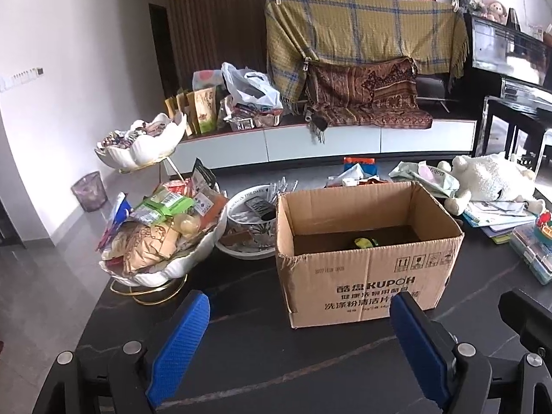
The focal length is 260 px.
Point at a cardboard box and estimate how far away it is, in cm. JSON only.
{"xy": [330, 283], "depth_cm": 31.3}
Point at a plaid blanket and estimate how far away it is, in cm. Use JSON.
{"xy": [327, 27], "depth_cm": 120.1}
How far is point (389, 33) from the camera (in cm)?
120.1
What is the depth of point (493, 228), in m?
0.466
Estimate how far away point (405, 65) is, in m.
1.299
